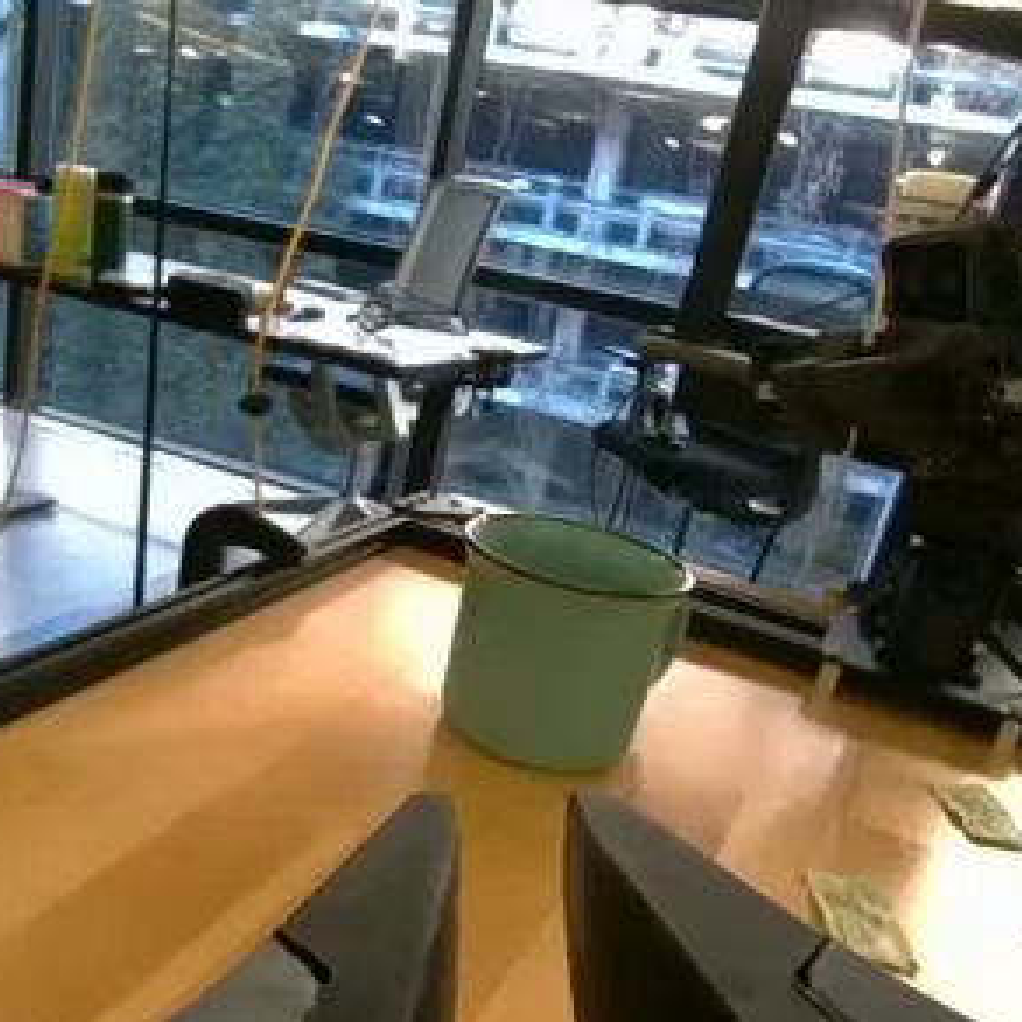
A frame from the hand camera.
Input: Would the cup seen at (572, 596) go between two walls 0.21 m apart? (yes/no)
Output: yes
